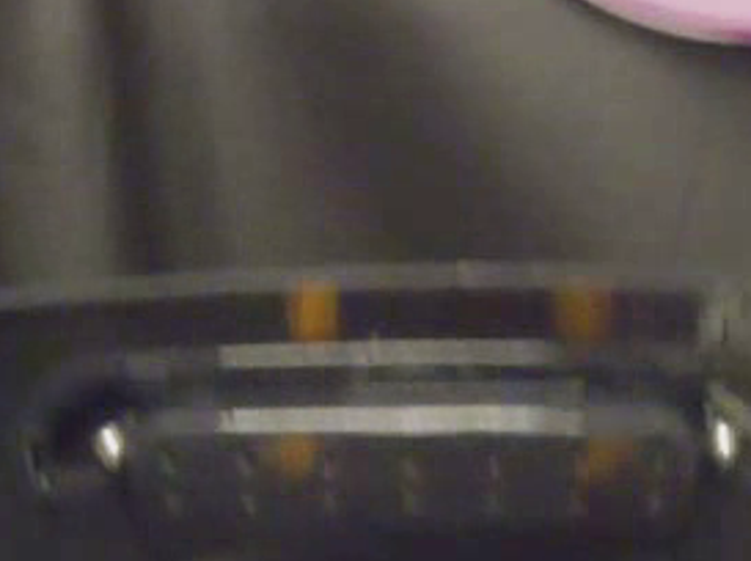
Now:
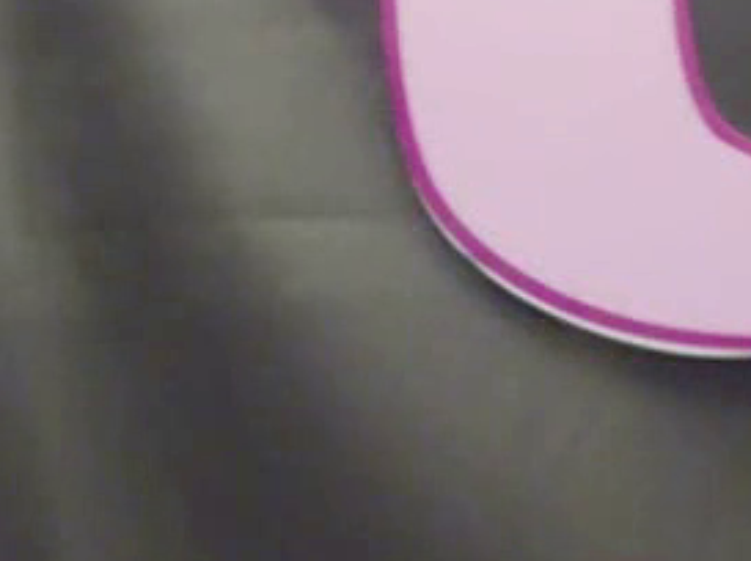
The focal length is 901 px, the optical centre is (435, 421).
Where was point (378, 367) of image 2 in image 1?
[477, 33]
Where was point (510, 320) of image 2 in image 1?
[568, 6]
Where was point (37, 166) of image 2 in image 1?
out of view
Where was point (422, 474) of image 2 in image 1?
[505, 106]
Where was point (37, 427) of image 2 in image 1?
[222, 77]
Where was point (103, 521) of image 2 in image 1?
[270, 143]
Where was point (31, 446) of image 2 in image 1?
[217, 91]
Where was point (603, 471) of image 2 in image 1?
[630, 110]
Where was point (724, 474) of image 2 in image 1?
[713, 118]
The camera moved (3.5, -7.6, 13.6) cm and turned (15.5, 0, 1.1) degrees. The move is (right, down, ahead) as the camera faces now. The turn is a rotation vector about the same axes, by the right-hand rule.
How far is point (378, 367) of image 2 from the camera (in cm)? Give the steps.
Match in image 1: (477, 33)
Lens distortion: too large to triangulate
Depth by eye ≈ 28.5 cm
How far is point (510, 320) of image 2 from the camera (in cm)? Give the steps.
Match in image 1: (568, 6)
Lens distortion: too large to triangulate
Depth by eye ≈ 28.1 cm
